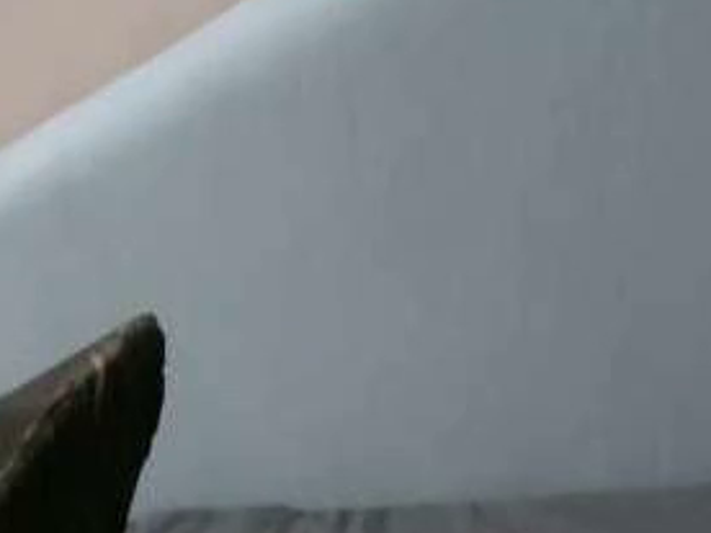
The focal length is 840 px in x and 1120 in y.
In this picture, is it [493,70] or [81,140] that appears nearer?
[493,70]

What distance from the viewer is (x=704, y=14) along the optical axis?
50.1 centimetres

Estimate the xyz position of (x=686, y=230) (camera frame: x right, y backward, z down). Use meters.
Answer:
(0.227, -0.557, -0.019)

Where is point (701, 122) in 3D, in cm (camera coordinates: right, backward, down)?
(22.3, -52.5, -7.0)

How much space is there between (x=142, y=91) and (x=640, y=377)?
1.668 ft

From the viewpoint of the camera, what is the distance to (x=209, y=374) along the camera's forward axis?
90.6 cm

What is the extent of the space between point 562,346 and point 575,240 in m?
0.07

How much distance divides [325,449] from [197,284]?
0.18m

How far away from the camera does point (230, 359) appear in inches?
34.62

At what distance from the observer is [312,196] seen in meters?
0.73

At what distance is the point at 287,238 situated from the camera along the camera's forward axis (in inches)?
30.11

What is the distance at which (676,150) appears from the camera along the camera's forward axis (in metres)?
0.54

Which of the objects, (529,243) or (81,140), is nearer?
(529,243)

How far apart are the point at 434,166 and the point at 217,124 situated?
0.21 metres

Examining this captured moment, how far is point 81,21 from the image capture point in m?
0.98

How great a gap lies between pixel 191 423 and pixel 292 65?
39.3 cm

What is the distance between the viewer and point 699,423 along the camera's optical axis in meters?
0.61

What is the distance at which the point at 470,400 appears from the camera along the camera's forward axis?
2.375ft

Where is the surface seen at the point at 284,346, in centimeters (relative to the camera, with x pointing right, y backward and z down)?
(-6.7, -82.5, 5.9)

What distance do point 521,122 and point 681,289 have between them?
0.474 feet
